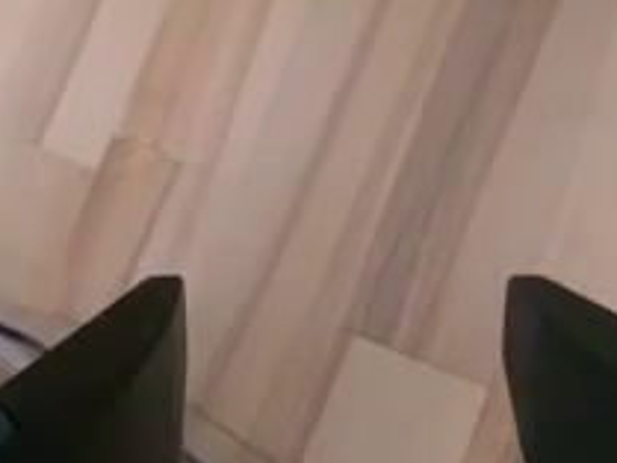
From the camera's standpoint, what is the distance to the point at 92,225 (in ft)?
1.002

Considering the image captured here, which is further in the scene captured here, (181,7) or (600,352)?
(181,7)

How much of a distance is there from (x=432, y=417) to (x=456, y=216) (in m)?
0.058

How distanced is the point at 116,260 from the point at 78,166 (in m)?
0.034

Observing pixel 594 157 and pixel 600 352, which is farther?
pixel 594 157

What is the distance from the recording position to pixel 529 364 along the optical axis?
99 millimetres

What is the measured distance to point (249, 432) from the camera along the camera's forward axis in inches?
11.39

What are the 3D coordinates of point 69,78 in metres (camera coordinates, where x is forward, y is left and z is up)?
(0.312, 0.080, 0.051)

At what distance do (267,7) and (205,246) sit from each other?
0.259ft

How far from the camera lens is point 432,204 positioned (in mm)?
288

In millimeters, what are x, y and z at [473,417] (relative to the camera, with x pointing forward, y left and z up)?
(279, -47, -52)

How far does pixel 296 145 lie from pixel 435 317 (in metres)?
0.067

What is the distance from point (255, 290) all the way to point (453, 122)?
79 millimetres

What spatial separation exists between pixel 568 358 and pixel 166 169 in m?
0.227

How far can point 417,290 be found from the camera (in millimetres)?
286

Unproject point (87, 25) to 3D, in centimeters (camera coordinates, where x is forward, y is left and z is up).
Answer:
(31.3, 7.4, 6.9)

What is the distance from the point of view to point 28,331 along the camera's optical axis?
0.305 metres

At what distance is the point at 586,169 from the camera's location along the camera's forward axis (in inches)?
11.07

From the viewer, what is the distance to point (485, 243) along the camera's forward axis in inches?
11.16

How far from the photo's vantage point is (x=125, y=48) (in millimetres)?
310

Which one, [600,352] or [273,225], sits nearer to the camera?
[600,352]
